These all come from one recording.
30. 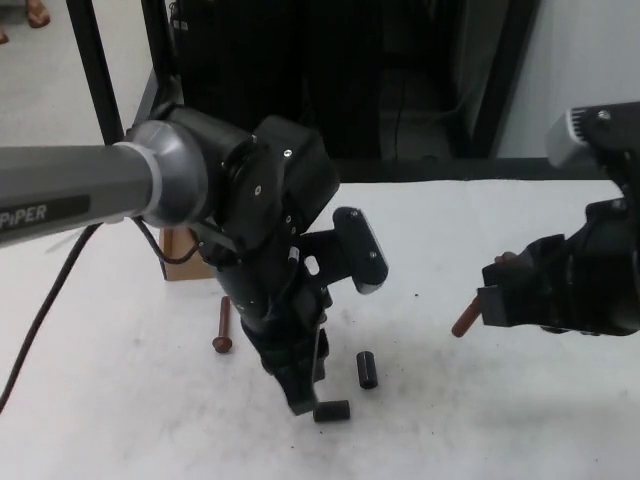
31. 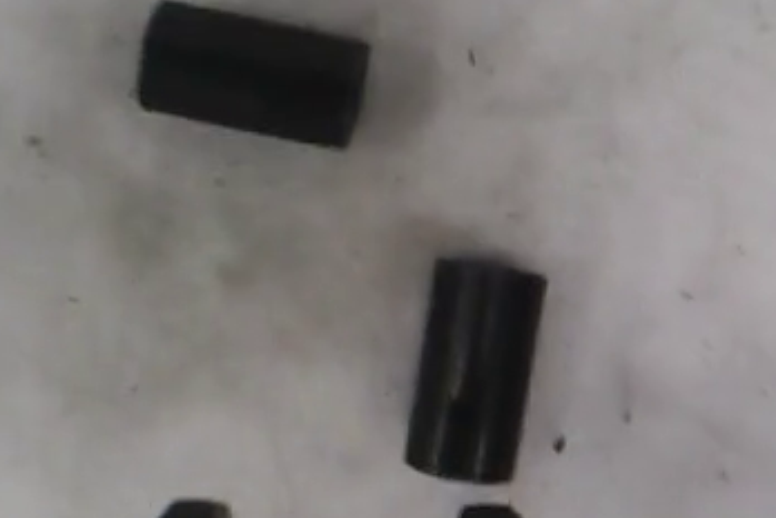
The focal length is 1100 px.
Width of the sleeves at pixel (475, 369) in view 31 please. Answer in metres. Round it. I'd say 0.02 m.
